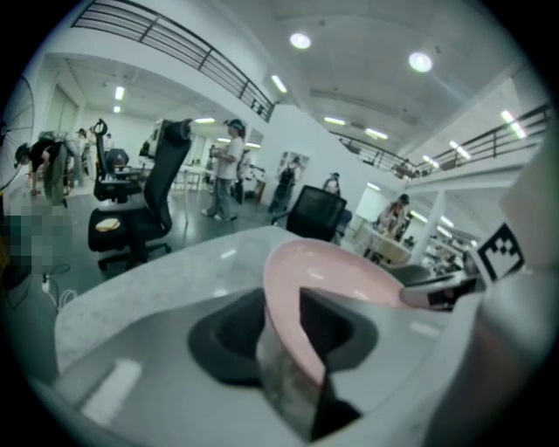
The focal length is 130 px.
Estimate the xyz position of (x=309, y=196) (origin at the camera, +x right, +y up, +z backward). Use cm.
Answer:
(28.5, 25.8, -126.0)

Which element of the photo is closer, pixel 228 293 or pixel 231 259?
pixel 228 293

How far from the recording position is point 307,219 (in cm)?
122.3

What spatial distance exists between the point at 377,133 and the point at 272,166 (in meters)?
6.01

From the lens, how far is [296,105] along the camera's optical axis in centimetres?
460.1

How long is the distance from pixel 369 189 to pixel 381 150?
64.12 inches

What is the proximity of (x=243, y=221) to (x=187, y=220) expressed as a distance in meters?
0.95

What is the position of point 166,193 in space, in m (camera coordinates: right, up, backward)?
(-0.690, 0.179, -0.632)

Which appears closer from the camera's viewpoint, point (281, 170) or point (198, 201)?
point (198, 201)

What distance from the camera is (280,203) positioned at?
2.95 m

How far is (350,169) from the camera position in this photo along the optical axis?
3.31 meters

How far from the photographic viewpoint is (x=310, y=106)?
17.209 ft

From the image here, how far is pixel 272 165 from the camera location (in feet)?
12.99

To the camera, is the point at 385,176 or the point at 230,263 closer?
the point at 230,263

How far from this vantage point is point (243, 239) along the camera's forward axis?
359 mm

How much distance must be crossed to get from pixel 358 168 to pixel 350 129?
4.67 metres

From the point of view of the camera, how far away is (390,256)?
1.34 meters

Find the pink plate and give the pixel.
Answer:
[336,271]
